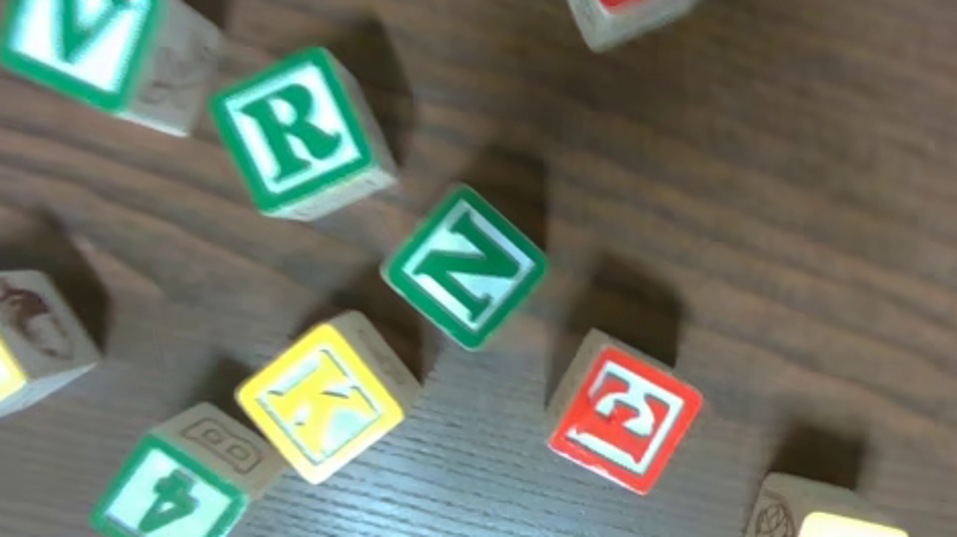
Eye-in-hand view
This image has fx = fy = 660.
If the goal is to get the yellow cube seen at (x=328, y=397) farther from the photo's vertical midline, should I tap its left or right side? right
Suppose the photo fades out column by column, beginning on the left. Is the yellow cube seen at (x=328, y=397) gone before the middle of the picture? yes
